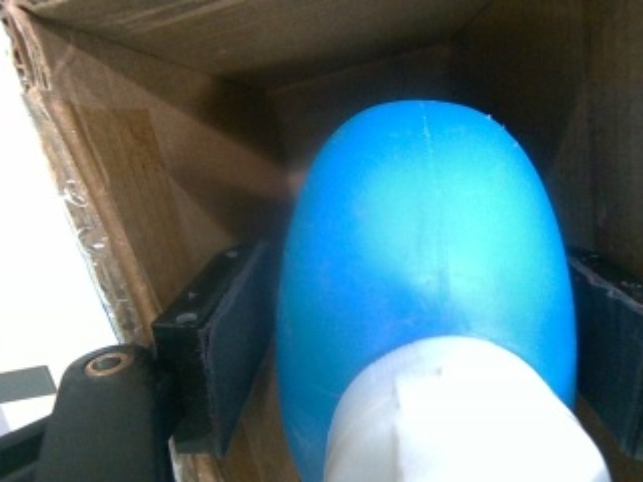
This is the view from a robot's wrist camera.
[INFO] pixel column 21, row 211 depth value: 0.273 m
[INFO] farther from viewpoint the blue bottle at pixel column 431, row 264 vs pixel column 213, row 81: pixel column 213, row 81
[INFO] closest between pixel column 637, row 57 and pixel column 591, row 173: pixel column 637, row 57
